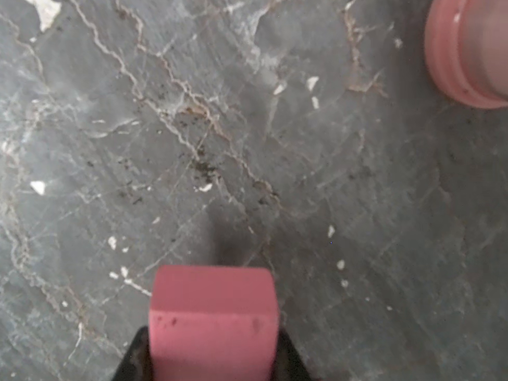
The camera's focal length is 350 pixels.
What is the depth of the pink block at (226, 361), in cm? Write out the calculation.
Real size ≈ 2.7 cm
Opposite edges: (152, 361), (273, 361)
Size in the image = 273 − 152 = 121 px
Depth = focal length × real size ÷ size in the image = 350 × 2.7 ÷ 121 = 7.8 cm
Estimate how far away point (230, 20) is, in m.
0.10
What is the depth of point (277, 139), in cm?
11.1
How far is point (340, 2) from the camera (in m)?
0.10
